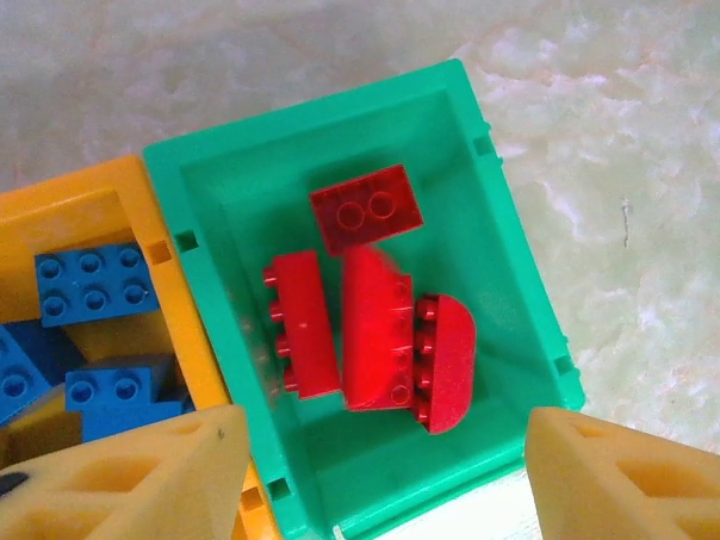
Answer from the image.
If someone looks at a mirrored copy of this photo, which side, right or left, should they search for the orange bin at pixel column 72, row 206?
Right

If the orange bin at pixel column 72, row 206 were pushed directly toward the centre of the photo, which way would it move in the image, right or left?
Right

